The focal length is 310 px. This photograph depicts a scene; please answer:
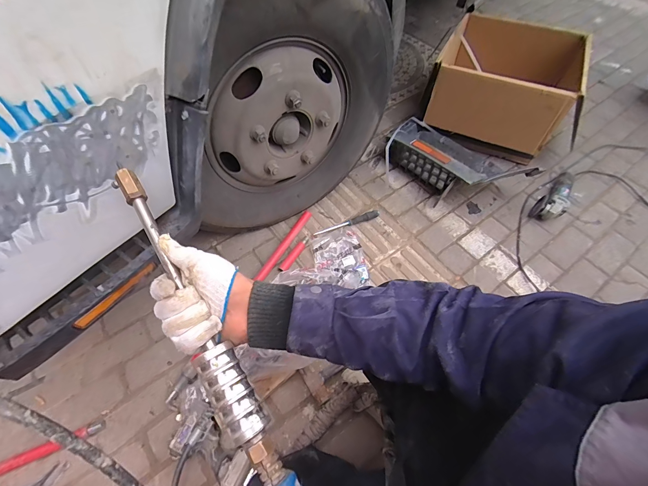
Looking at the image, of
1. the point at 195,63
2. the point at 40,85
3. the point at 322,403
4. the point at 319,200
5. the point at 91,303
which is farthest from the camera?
the point at 319,200

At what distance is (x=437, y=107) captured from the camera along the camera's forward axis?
1.428 metres

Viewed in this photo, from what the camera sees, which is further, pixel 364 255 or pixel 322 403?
pixel 364 255

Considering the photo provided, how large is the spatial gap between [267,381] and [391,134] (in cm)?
94.8

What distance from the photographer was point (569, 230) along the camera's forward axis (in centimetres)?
108.2

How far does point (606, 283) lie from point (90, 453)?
4.573 feet

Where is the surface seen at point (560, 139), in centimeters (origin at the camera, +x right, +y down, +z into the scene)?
(92.5, -40.6, 120.7)

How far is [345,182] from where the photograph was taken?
1.244 m

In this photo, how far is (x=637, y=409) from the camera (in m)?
0.174

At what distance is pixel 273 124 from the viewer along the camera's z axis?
30.31 inches

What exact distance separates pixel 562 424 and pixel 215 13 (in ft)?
1.793

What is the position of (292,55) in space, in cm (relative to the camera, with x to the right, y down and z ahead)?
(-7.1, -42.4, 69.8)

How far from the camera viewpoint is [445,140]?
4.117 feet

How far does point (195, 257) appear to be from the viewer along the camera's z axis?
0.363 meters

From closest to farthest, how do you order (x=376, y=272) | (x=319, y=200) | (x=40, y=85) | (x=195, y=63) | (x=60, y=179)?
(x=40, y=85) → (x=60, y=179) → (x=195, y=63) → (x=376, y=272) → (x=319, y=200)

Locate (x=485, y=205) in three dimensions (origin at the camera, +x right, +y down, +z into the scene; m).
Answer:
(0.602, -0.139, 1.154)

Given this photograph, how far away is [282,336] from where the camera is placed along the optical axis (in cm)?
36.1

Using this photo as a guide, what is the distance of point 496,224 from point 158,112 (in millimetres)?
1092

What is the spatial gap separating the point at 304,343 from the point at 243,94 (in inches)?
23.26

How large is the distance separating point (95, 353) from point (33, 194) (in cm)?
72.3

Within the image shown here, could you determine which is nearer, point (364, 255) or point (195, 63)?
point (195, 63)

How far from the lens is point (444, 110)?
4.682ft

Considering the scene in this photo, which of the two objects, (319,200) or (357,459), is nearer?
(357,459)
